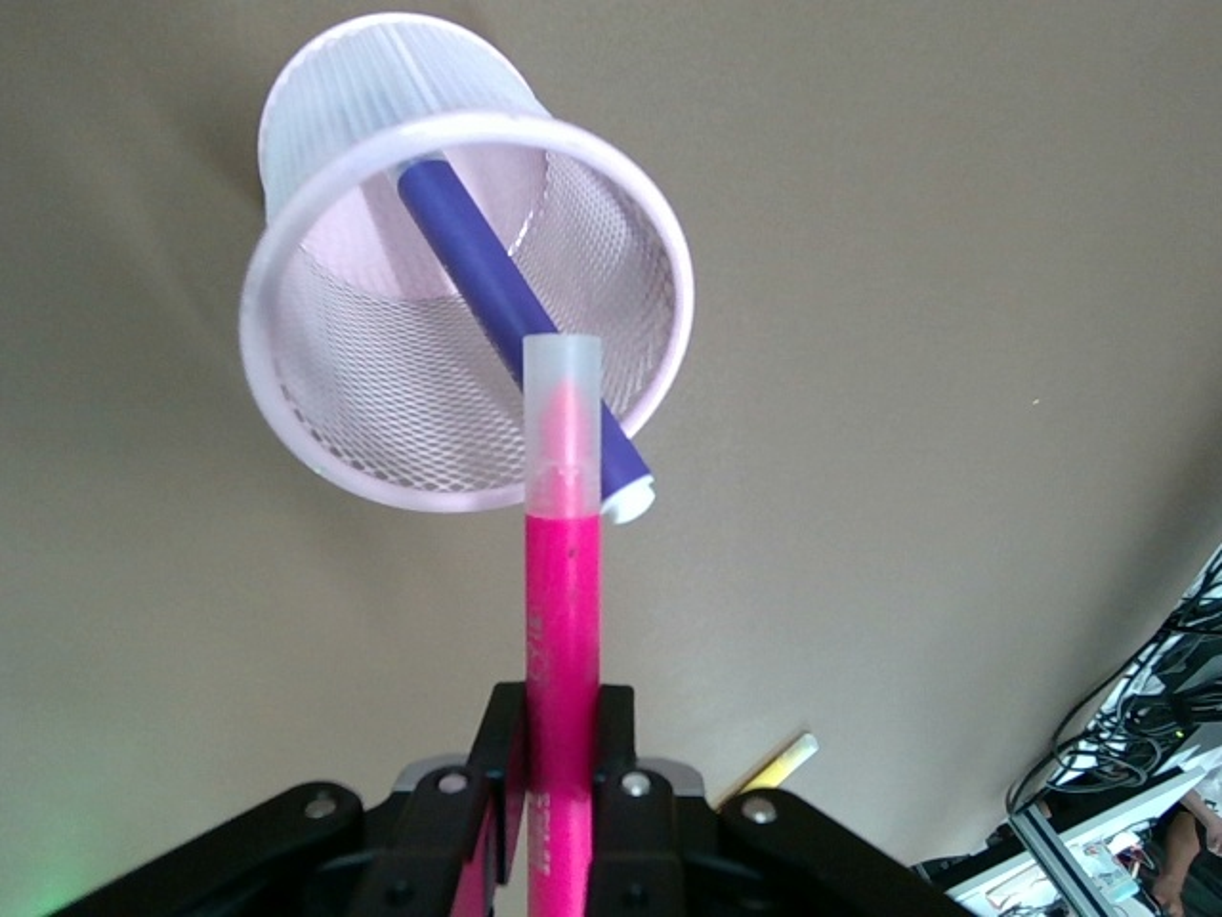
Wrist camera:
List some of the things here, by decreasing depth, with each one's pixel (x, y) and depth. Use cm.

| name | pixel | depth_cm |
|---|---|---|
| yellow marker | [804, 746] | 61.2 |
| white mesh pen holder | [363, 354] | 19.6 |
| blue marker | [451, 222] | 17.2 |

